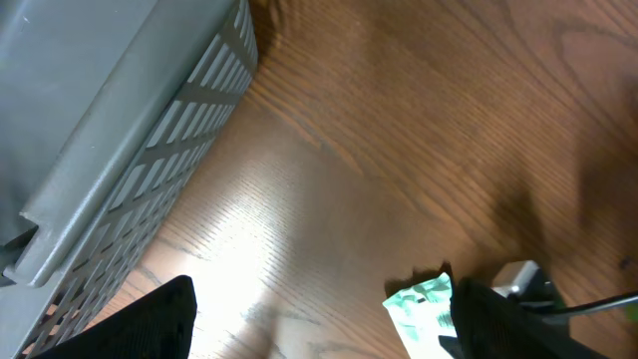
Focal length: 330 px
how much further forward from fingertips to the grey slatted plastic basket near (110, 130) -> Around 3.5 centimeters
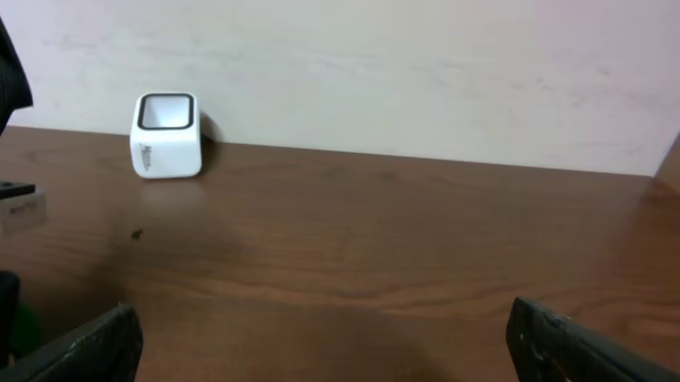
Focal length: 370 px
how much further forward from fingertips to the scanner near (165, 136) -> Around 38.2 centimeters
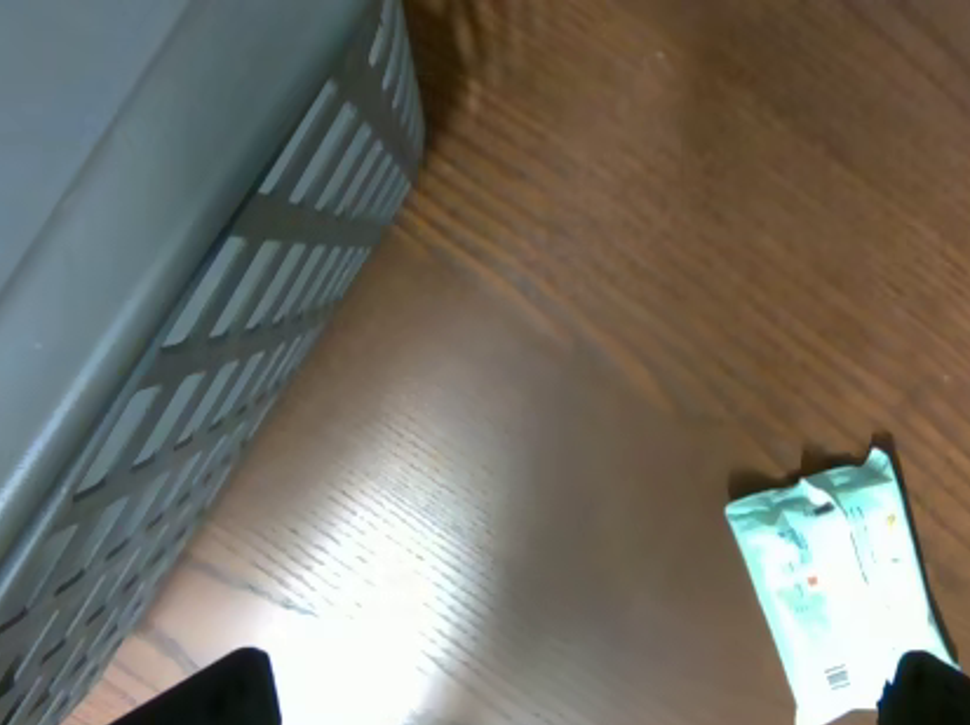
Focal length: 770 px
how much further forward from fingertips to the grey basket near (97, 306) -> Around 3.5 centimeters
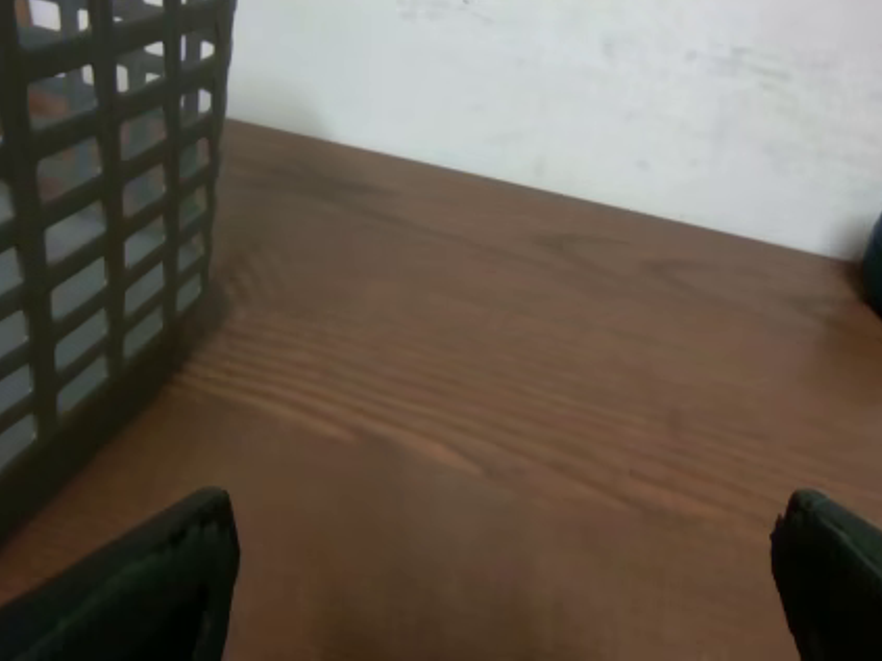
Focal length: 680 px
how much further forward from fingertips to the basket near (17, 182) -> Around 11.7 centimeters
